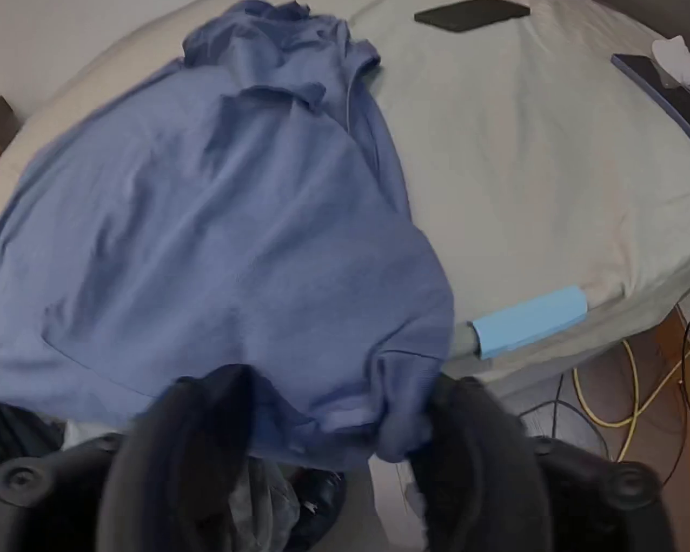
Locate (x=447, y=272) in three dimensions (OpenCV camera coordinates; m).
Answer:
(0.047, -0.001, 0.135)

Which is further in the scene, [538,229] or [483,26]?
[483,26]

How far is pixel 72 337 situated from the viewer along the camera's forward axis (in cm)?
17.7

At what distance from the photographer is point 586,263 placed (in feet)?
0.395

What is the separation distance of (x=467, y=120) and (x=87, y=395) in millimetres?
331

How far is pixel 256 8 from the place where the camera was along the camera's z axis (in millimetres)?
296

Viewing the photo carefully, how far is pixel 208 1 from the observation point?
2.269 ft

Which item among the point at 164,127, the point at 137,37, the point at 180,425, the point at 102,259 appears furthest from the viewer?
the point at 137,37

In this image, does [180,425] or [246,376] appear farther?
[246,376]

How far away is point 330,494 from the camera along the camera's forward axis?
0.440 m

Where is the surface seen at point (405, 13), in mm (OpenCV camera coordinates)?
(84, -329, 288)

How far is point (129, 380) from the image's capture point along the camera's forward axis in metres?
0.165

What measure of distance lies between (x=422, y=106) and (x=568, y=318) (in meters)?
0.167

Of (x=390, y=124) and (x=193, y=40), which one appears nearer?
(x=390, y=124)

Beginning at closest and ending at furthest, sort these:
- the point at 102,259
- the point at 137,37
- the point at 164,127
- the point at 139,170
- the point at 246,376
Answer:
the point at 246,376, the point at 102,259, the point at 139,170, the point at 164,127, the point at 137,37

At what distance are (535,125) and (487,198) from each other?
8.1 centimetres

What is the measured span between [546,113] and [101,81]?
0.926 meters

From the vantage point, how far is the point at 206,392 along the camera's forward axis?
4.02 inches

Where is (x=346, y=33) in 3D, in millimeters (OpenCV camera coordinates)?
(6, -245, 247)

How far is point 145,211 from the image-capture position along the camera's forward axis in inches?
8.82

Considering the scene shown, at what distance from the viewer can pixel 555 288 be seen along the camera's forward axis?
0.120 meters

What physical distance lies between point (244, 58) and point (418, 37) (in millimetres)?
182

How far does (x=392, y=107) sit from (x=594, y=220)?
0.497 feet
